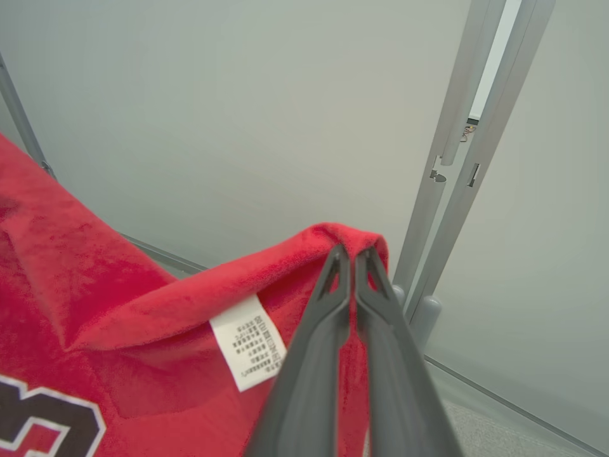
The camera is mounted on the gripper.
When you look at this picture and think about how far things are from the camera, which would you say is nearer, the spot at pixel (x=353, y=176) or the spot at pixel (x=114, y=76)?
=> The spot at pixel (x=353, y=176).
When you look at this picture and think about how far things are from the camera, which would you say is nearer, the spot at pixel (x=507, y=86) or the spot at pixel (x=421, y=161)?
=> The spot at pixel (x=507, y=86).
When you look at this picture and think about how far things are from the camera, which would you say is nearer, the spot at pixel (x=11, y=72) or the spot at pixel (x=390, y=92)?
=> The spot at pixel (x=390, y=92).
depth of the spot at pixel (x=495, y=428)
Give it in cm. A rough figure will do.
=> 29 cm.
